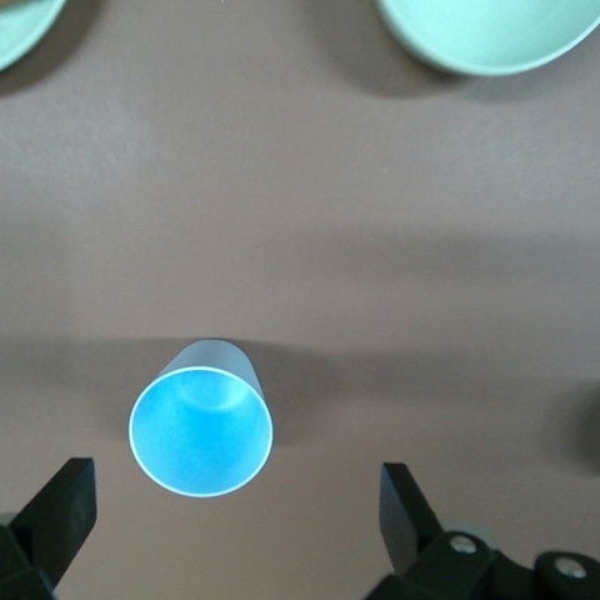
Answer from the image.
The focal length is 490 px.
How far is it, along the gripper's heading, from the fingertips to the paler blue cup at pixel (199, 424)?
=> about 162 mm
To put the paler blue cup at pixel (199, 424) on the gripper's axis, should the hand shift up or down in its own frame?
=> down
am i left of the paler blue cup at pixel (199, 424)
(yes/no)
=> no
